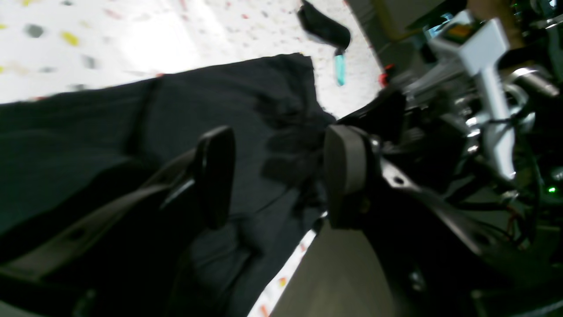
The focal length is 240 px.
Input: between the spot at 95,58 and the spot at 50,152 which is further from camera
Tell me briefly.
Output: Looks like the spot at 95,58.
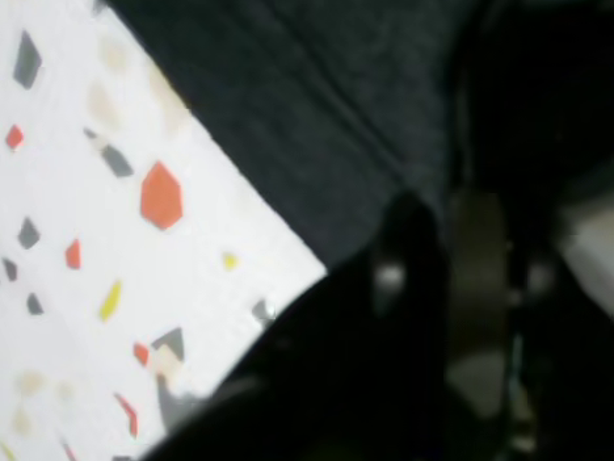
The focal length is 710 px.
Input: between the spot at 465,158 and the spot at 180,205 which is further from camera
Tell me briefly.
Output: Looks like the spot at 180,205.
